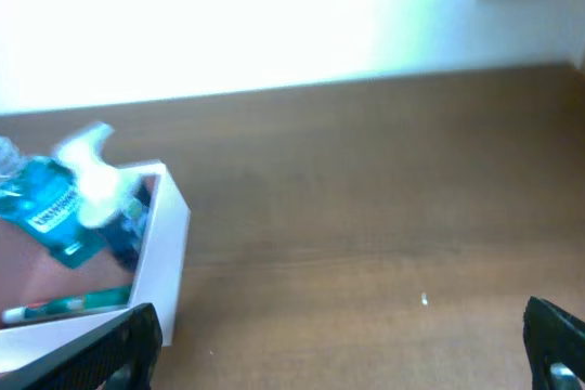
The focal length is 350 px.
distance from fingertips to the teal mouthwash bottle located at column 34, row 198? About 41.2 cm straight-line.
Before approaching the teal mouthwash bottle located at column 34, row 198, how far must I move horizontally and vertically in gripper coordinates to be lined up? Move 31.1 cm left and 8.5 cm down.
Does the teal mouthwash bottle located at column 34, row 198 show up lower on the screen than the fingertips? No.
